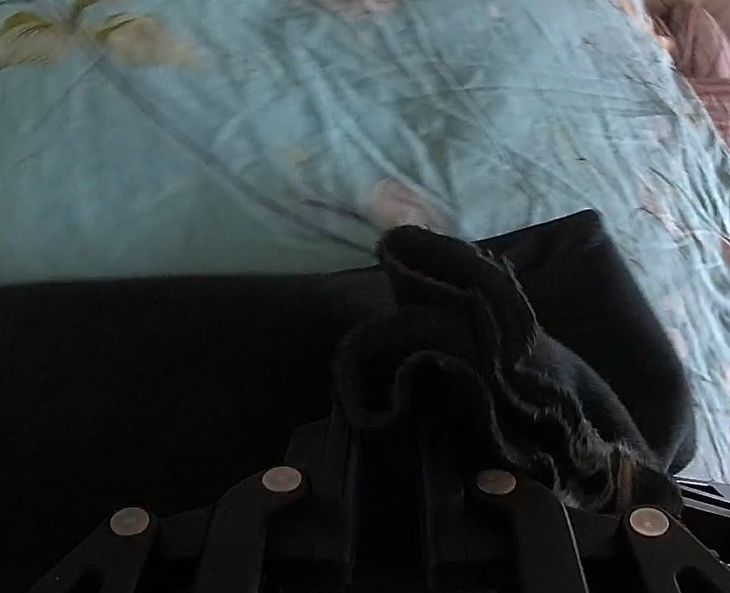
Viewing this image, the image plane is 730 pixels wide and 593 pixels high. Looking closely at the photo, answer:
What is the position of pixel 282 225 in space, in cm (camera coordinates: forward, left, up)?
(15.8, 2.7, 2.3)

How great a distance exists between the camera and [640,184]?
319 mm

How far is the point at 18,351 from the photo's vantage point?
9.8 centimetres

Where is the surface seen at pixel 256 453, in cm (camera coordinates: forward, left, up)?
(12.0, 2.8, -4.0)

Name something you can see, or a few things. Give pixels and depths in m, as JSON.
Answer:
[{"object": "teal floral sheet", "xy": [156, 77], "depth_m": 0.150}, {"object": "dark pants", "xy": [35, 400], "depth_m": 0.097}]

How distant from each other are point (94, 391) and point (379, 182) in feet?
0.427

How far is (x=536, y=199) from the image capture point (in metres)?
0.240

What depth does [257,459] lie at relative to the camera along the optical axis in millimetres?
120

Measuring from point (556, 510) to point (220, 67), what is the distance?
0.579ft

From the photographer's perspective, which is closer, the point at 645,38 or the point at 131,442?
the point at 131,442

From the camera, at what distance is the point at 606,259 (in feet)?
0.620

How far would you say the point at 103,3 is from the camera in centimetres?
14.9

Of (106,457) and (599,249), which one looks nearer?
(106,457)

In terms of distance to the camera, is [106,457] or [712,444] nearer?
[106,457]

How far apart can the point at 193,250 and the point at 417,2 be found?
0.221 meters

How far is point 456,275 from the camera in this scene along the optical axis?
10.3 cm

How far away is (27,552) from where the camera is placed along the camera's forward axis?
84 mm

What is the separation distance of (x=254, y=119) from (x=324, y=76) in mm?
49
